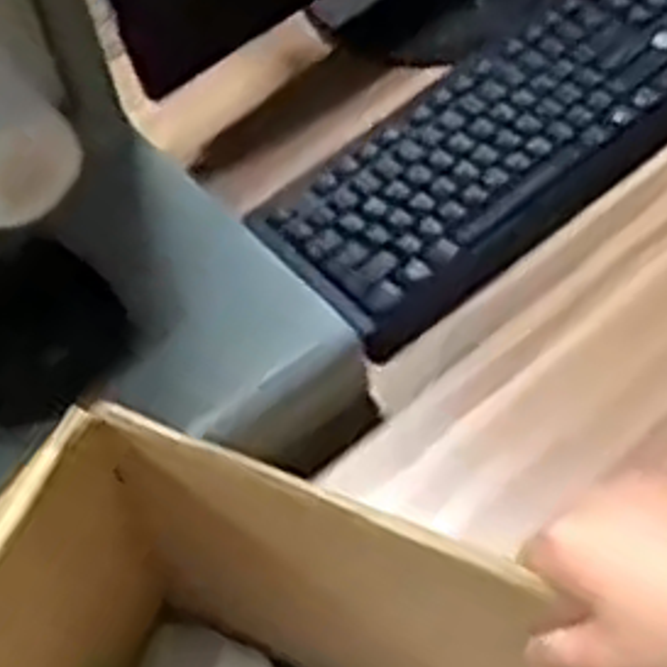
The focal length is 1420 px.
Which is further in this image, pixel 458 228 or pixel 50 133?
pixel 458 228

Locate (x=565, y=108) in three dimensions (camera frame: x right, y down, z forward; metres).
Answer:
(0.158, -0.154, 0.973)

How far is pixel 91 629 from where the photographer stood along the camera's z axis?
29.75 inches

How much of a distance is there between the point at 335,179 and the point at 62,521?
316 mm

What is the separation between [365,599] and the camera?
24.41 inches

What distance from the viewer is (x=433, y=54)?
102.4 centimetres

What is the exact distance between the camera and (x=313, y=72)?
1056 millimetres

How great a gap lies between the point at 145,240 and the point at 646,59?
37.5cm

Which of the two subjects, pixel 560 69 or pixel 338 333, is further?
pixel 560 69

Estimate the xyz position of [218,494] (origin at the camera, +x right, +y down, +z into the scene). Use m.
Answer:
(-0.048, 0.066, 0.594)

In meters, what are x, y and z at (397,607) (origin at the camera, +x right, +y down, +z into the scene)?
(0.026, 0.114, 0.611)

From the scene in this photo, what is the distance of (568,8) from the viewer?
1.032m

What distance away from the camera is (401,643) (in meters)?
0.641

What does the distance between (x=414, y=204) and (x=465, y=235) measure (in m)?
0.042

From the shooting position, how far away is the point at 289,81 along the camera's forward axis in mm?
1025

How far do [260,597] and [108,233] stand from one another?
0.941ft

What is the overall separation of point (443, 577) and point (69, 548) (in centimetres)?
26.2

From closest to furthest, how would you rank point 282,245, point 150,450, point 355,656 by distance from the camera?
1. point 150,450
2. point 355,656
3. point 282,245

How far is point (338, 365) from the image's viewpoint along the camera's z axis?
0.839 meters

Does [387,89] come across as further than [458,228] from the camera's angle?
Yes

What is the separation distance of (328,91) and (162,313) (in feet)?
0.977

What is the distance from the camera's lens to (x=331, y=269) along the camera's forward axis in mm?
907

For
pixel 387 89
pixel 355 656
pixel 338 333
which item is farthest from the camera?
pixel 387 89
